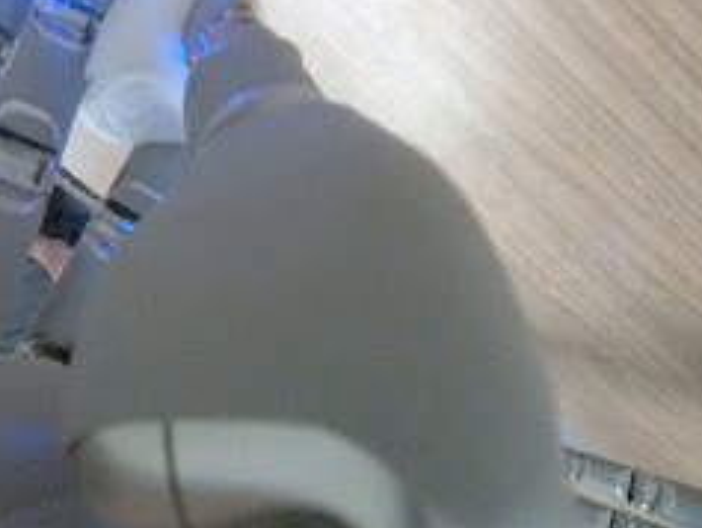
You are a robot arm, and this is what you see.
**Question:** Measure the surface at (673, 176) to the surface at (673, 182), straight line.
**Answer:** 0.003 m or so.

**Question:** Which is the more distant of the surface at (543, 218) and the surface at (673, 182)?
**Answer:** The surface at (543, 218) is more distant.

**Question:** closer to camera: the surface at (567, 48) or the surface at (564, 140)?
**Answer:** It's the surface at (567, 48).

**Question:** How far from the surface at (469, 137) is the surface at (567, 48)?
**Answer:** My estimate is 0.065 m.

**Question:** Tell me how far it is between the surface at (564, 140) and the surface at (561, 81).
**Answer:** They're about 0.032 m apart.

